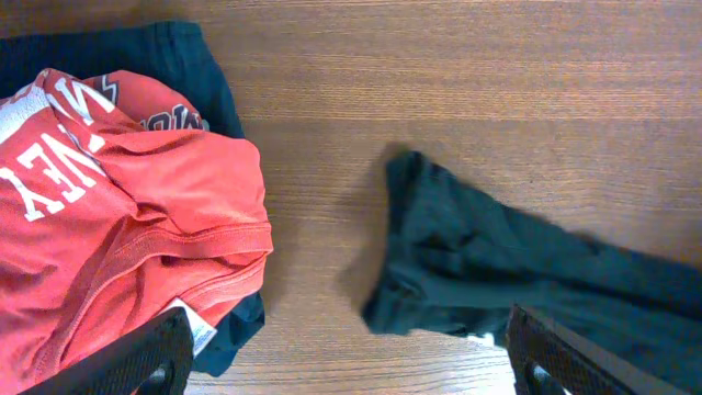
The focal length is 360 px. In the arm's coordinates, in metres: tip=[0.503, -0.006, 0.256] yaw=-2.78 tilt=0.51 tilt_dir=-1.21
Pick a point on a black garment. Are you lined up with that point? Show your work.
Black garment: at (478, 258)
Where the gripper would land: (350, 245)
Offset right in the image: about 0.126 m
Offset up in the image: about -0.010 m
Image right, in the arm's axes = (cos(yaw), sin(yaw)) = (cos(-2.78), sin(-2.78)) = (-0.935, -0.354)
Image up, in the arm's axes = (-sin(yaw), cos(yaw)) = (0.354, -0.935)
Move = offset right * image right + offset up * image up = 0.126 * (-0.935, -0.354) + (-0.010) * (0.354, -0.935) = (-0.121, -0.035) m
Target = tip + move = (0.503, -0.006) + (-0.121, -0.035) = (0.382, -0.041) m
Distance to move = sqrt((-0.121)^2 + (-0.035)^2) = 0.126 m
Lined up (within 0.02 m)? 0.126 >= 0.02, so no
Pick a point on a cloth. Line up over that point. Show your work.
Cloth: at (105, 181)
Where the gripper would land: (350, 245)
Offset right in the image: about -0.167 m
Offset up in the image: about 0.050 m
Image right, in the arm's axes = (cos(yaw), sin(yaw)) = (cos(-2.78), sin(-2.78)) = (-0.935, -0.354)
Image up, in the arm's axes = (-sin(yaw), cos(yaw)) = (0.354, -0.935)
Move = offset right * image right + offset up * image up = -0.167 * (-0.935, -0.354) + 0.050 * (0.354, -0.935) = (0.174, 0.012) m
Target = tip + move = (0.503, -0.006) + (0.174, 0.012) = (0.677, 0.006) m
Distance to move = sqrt(0.174^2 + 0.012^2) = 0.174 m
Lined up to begin with (within 0.02 m)? 0.174 >= 0.02, so no
